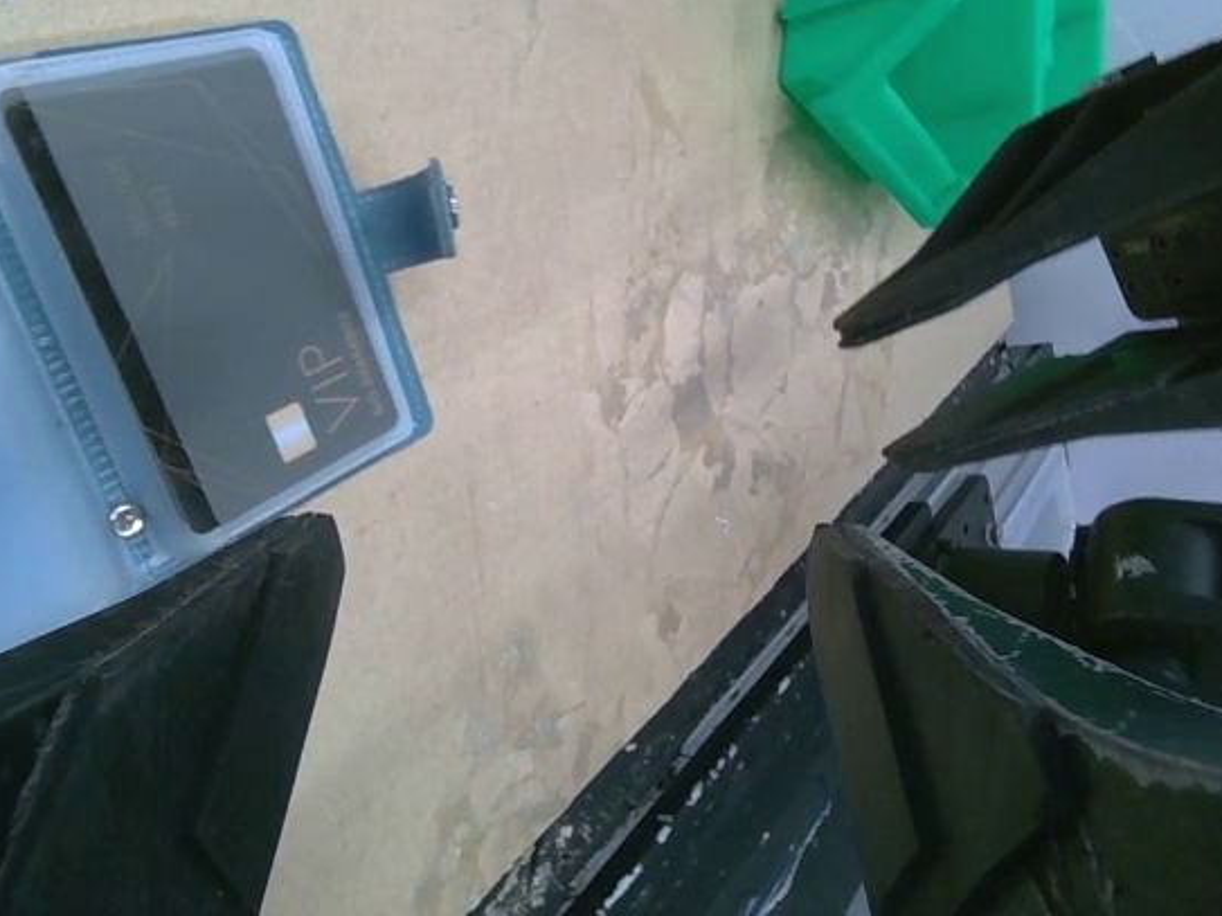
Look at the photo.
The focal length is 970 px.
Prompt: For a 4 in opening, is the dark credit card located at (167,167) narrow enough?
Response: Yes

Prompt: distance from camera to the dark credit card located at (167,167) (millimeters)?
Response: About 188 mm

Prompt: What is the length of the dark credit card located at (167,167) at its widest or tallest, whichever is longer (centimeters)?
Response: About 8.8 cm

